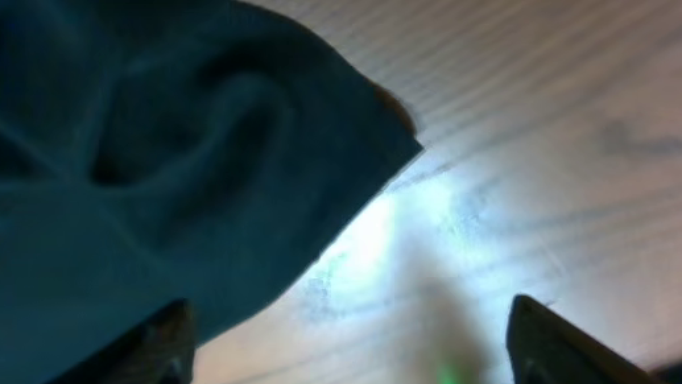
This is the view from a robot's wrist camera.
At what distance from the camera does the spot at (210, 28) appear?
152 millimeters
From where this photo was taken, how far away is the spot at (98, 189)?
180 millimeters
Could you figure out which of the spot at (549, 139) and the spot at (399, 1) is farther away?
the spot at (549, 139)
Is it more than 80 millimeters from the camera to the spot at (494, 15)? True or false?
true
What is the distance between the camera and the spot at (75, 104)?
161 millimeters
